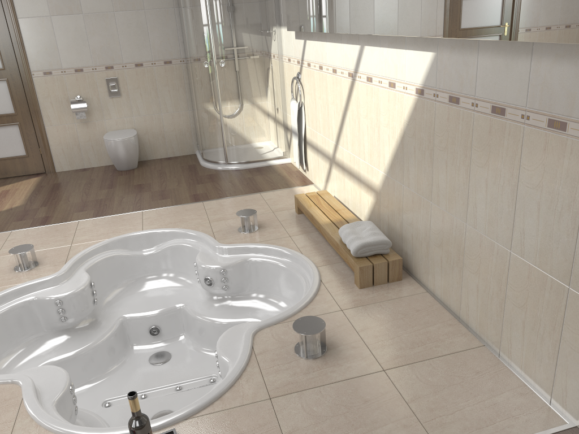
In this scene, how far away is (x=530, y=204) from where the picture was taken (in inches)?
72.5

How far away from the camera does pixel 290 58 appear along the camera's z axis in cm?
460

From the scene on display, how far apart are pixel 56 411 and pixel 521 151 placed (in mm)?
2141

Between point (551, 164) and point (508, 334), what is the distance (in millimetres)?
773

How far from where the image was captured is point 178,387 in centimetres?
307

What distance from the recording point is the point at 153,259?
372cm

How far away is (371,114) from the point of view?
3070mm

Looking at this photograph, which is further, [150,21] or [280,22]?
[150,21]

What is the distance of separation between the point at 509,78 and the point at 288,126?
3362mm

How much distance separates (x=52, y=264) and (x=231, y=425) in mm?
2026

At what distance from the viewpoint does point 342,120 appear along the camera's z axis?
11.7 ft

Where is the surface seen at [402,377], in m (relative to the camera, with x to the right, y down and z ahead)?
(0.47, 0.67, 2.09)

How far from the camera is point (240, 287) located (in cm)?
337

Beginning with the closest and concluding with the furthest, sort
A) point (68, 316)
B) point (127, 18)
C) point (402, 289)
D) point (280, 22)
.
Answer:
1. point (402, 289)
2. point (68, 316)
3. point (280, 22)
4. point (127, 18)

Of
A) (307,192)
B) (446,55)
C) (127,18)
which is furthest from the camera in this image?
(127,18)

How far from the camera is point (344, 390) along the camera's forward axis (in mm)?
2044

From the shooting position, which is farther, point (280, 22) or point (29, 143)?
point (29, 143)

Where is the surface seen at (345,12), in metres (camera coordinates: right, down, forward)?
(0.34, -1.22, 2.99)

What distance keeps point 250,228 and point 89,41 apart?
300 centimetres

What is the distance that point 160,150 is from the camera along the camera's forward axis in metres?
5.71

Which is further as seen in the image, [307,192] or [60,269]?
[307,192]

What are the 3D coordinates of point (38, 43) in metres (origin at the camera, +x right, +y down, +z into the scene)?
(-2.52, -1.74, 5.02)

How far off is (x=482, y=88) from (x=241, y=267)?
1910mm
